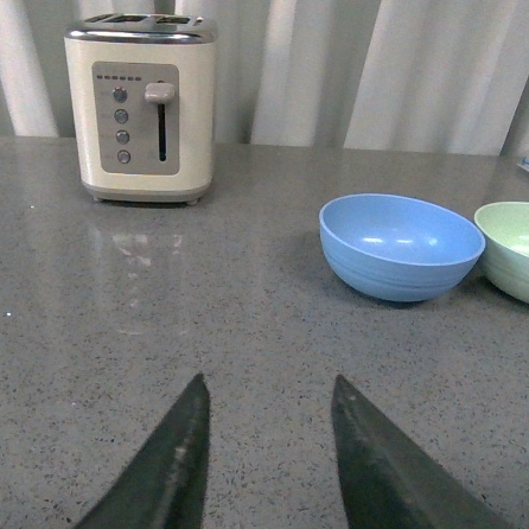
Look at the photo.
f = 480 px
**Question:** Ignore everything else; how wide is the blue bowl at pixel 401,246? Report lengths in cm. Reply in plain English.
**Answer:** Width-wise, the blue bowl at pixel 401,246 comes in at 11.9 cm.

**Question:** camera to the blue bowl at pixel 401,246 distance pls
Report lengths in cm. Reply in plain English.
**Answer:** The blue bowl at pixel 401,246 is at a depth of 44.8 cm.

